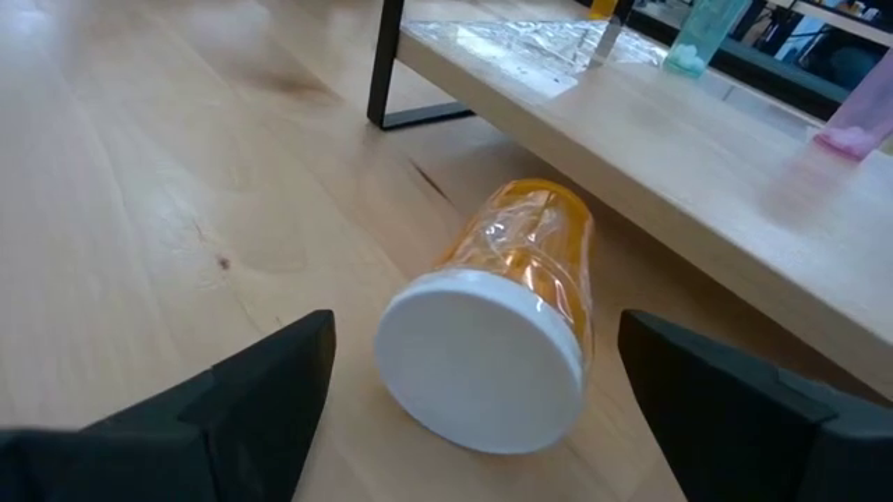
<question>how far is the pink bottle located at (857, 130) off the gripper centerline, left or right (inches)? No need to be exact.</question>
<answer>Right 7 in</answer>
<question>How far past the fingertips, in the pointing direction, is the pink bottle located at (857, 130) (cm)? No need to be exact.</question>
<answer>12 cm</answer>
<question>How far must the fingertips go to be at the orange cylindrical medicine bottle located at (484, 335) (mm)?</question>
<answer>23 mm</answer>
